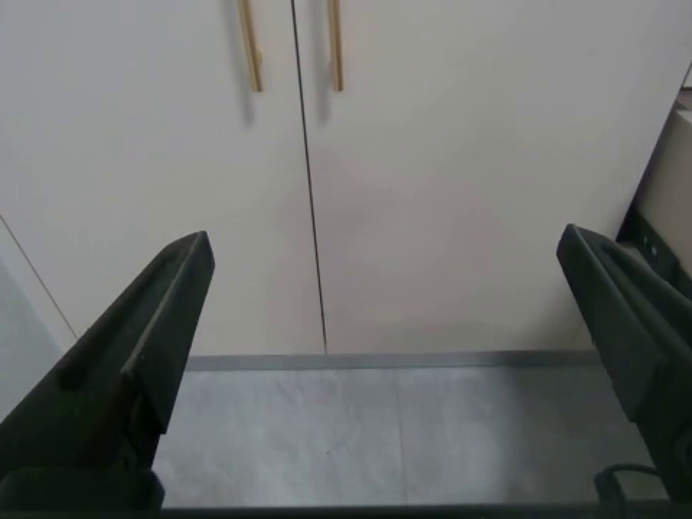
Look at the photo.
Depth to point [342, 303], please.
About 678 mm

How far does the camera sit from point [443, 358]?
About 833 mm

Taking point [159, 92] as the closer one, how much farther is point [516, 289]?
About 183 mm

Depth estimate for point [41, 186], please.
About 554 mm

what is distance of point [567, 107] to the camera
About 494 mm

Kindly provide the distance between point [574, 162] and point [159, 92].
About 460 mm

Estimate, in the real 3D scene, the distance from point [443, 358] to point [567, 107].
About 482 mm

